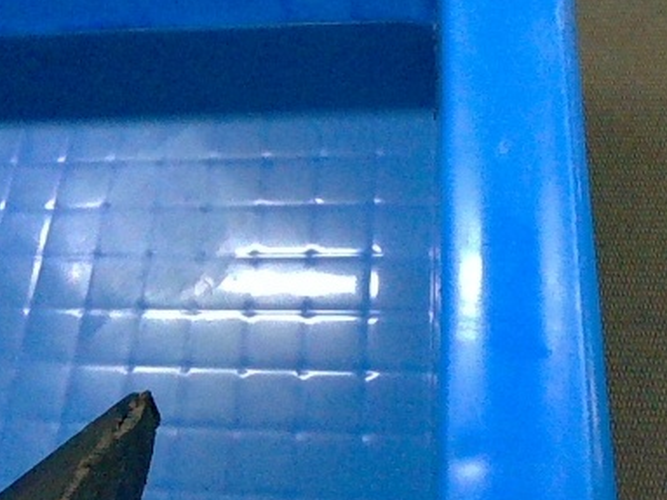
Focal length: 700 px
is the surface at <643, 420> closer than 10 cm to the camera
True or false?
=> False
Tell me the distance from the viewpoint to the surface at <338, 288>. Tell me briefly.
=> It's about 25.4 cm away.
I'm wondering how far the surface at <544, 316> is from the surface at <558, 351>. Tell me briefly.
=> 0.4 cm or so.
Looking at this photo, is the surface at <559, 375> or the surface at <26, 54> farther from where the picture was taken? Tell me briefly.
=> The surface at <26, 54> is farther.
